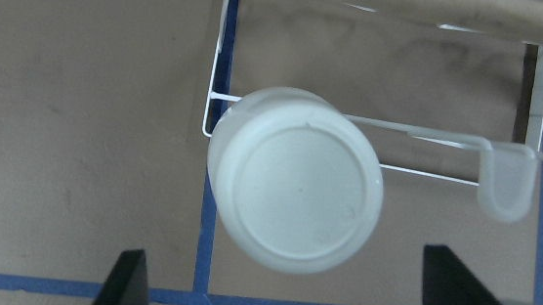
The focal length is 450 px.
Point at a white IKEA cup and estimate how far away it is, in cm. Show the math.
Pixel: (297, 179)
Edge pixels: (234, 238), (350, 122)
Apparent size = sqrt((350 - 234)**2 + (238 - 122)**2) = 164 px
Actual size ~ 5.5 cm
Distance = focal length * actual size / apparent size = 450 * 5.5 / 164 = 15.1 cm
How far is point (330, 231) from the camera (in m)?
0.15
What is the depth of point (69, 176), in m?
0.30
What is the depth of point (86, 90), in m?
0.30
